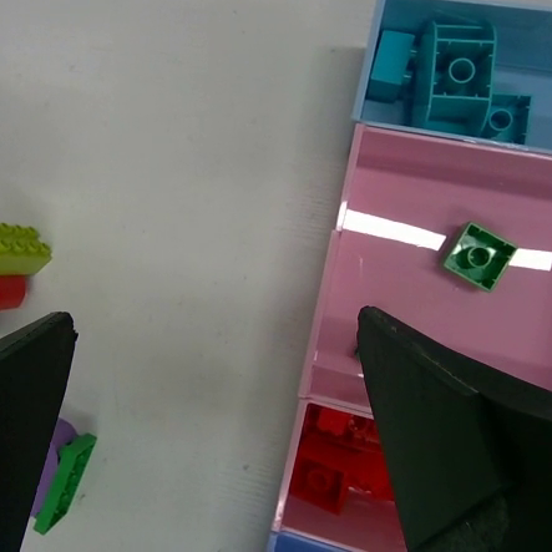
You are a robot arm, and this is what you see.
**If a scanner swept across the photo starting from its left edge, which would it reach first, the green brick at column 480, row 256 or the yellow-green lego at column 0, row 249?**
the yellow-green lego

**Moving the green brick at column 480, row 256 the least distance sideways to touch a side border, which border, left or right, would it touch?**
right

